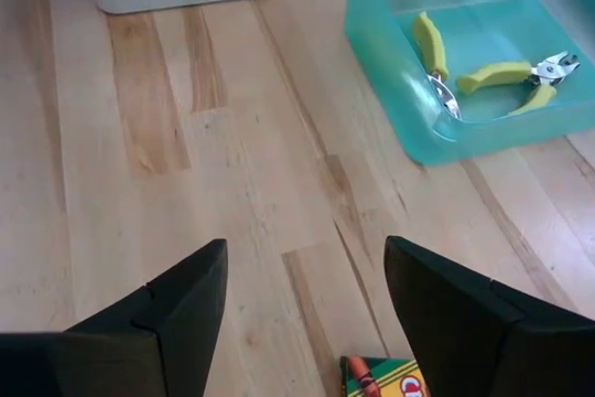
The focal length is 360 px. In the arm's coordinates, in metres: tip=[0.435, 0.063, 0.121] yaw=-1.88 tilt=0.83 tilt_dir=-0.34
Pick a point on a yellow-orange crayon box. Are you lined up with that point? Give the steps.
Yellow-orange crayon box: pixel (382, 378)
Where the gripper would land if lowered vertically: (288, 319)
Error right in the picture ≈ 0.054 m
Error up in the picture ≈ -0.033 m
Picture right, in the arm's axes = (cos(yaw), sin(yaw)) = (cos(-1.88), sin(-1.88)) = (-0.304, -0.953)
Picture up, in the arm's axes = (-sin(yaw), cos(yaw)) = (0.953, -0.304)
Move = error right × picture right + error up × picture up = 0.054 × (-0.304, -0.953) + (-0.033) × (0.953, -0.304) = (-0.048, -0.041) m
Target = tip + move = (0.435, 0.063) + (-0.048, -0.041) = (0.387, 0.022) m
Distance to move = √((-0.048)² + (-0.041)²) = 0.063 m
Lined up (within 0.02 m)? 0.063 ≥ 0.02, so no
